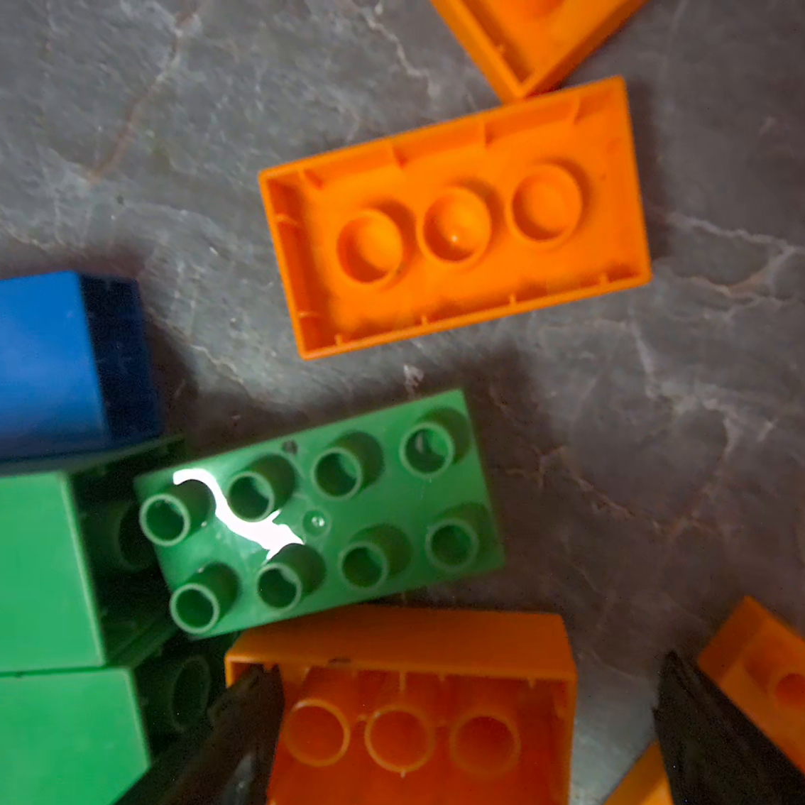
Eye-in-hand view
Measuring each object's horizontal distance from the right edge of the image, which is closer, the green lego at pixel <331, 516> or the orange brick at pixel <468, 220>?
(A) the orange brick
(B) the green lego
A
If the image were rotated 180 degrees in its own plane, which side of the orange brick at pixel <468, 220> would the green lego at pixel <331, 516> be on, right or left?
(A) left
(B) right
B
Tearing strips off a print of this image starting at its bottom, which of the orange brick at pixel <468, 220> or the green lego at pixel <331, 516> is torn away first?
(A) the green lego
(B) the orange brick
A
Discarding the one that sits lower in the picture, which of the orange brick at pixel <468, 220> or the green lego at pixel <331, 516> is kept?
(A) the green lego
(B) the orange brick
B
